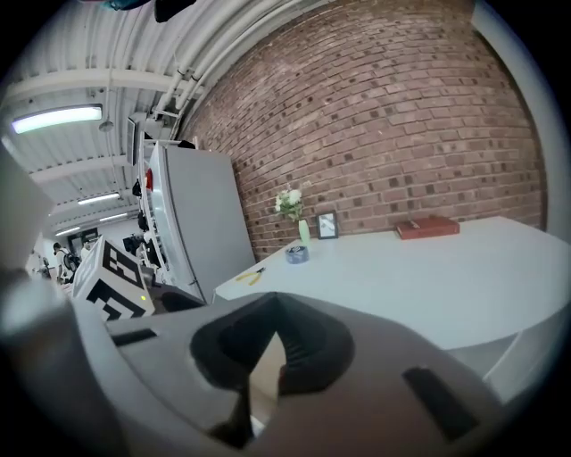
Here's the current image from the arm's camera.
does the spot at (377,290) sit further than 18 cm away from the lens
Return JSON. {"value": true}
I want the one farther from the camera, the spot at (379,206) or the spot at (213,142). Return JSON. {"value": "spot at (213,142)"}
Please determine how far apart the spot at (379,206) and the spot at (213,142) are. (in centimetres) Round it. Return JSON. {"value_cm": 149}
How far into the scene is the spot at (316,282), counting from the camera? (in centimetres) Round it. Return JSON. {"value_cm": 35}
